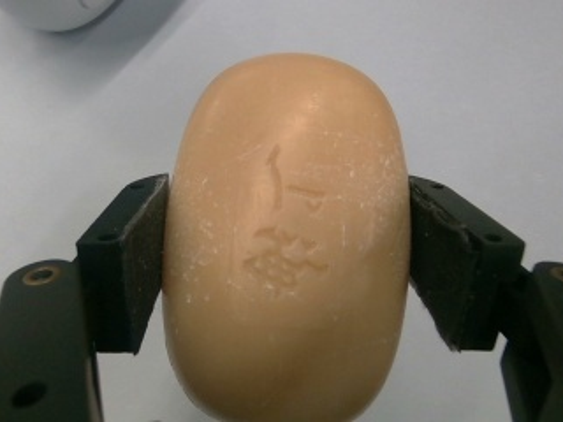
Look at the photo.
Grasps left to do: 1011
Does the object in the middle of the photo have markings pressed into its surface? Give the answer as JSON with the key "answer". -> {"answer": "yes"}
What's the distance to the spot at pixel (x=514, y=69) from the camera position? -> Roughly 220 millimetres
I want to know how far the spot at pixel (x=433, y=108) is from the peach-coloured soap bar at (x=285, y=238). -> Roughly 166 millimetres
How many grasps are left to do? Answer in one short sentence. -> There are 1011 grasps left to do.
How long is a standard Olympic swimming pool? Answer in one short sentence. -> A standard Olympic swimming pool is 50 metres long.
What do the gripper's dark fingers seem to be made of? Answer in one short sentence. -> They seem to be made of plastic.
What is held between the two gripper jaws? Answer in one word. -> Soap
